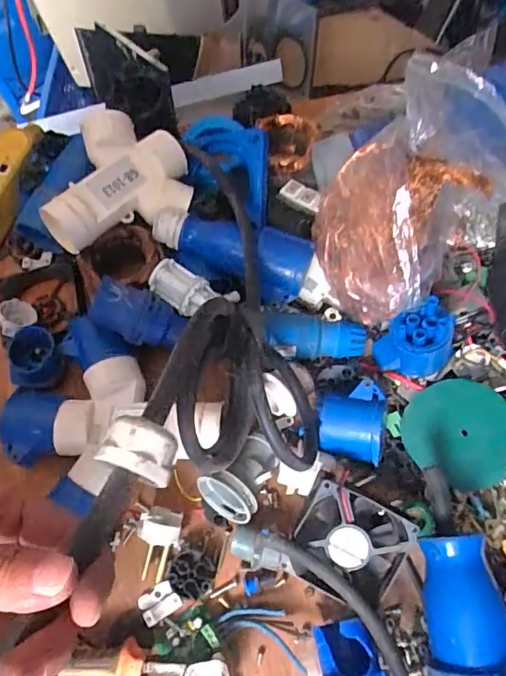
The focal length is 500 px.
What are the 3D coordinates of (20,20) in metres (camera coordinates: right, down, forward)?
(-0.555, -0.753, 1.220)

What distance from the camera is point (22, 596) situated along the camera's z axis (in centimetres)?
16.1

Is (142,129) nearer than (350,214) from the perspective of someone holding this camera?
No

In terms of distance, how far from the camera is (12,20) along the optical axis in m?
1.231

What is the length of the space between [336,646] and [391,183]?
35.9cm

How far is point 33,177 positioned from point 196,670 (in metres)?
0.479

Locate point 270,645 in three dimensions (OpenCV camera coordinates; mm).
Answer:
(14, 244, 388)

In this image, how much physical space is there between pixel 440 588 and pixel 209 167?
17.06 inches

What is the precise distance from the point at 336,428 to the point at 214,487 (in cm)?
11.4

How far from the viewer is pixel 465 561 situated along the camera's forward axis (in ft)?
1.125

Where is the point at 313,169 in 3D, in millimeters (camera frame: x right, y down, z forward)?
(61, -170, 518)

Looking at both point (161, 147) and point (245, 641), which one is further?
point (161, 147)

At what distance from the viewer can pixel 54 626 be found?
0.163m

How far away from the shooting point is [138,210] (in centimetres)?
48.6

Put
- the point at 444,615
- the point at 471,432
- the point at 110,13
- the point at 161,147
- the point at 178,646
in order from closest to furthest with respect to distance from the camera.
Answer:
the point at 444,615 < the point at 178,646 < the point at 471,432 < the point at 161,147 < the point at 110,13

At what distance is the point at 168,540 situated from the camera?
39.4 centimetres

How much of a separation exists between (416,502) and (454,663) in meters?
0.120

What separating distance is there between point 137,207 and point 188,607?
1.175 feet

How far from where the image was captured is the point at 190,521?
42.8 centimetres

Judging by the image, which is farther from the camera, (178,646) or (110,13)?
(110,13)

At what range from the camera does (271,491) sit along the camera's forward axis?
1.422 feet

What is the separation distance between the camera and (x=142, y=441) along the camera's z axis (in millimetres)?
202

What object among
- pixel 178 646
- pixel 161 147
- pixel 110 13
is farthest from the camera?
pixel 110 13
